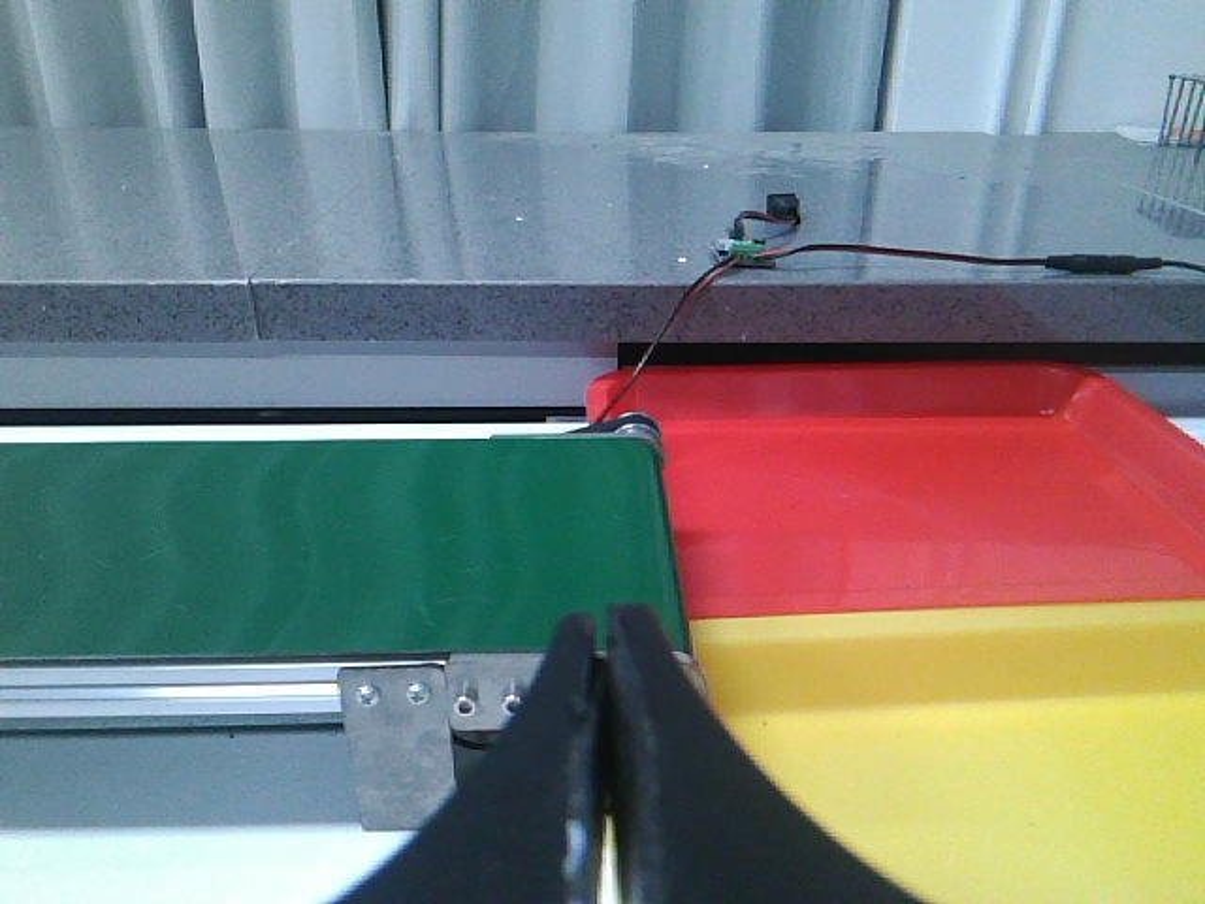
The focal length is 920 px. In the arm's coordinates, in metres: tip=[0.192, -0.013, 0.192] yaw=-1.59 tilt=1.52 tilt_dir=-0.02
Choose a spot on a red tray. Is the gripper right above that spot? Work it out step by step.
Red tray: pixel (842, 488)
Going straight down, the gripper lands: below the picture
Error right in the picture ≈ 0.129 m
Error up in the picture ≈ 0.372 m
Picture right, in the arm's axes = (cos(yaw), sin(yaw)) = (cos(-1.59), sin(-1.59)) = (-0.019, -1.000)
Picture up, in the arm's axes = (-sin(yaw), cos(yaw)) = (1.000, -0.019)
Move = error right × picture right + error up × picture up = 0.129 × (-0.019, -1.000) + 0.372 × (1.000, -0.019) = (0.370, -0.136) m
New position = tip + move = (0.192, -0.013) + (0.370, -0.136) = (0.562, -0.149) m
Length of the move = √(0.370² + (-0.136)²) = 0.394 m
Lined up (within 0.02 m)? 0.394 ≥ 0.02, so no
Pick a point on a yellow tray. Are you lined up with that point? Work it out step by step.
Yellow tray: pixel (1002, 754)
Going straight down, the gripper lands: below the picture
Error right in the picture ≈ 0.140 m
Error up in the picture ≈ 0.173 m
Picture right, in the arm's axes = (cos(yaw), sin(yaw)) = (cos(-1.59), sin(-1.59)) = (-0.019, -1.000)
Picture up, in the arm's axes = (-sin(yaw), cos(yaw)) = (1.000, -0.019)
Move = error right × picture right + error up × picture up = 0.140 × (-0.019, -1.000) + 0.173 × (1.000, -0.019) = (0.170, -0.143) m
New position = tip + move = (0.192, -0.013) + (0.170, -0.143) = (0.362, -0.156) m
Length of the move = √(0.170² + (-0.143)²) = 0.222 m
Lined up (within 0.02 m)? 0.222 ≥ 0.02, so no
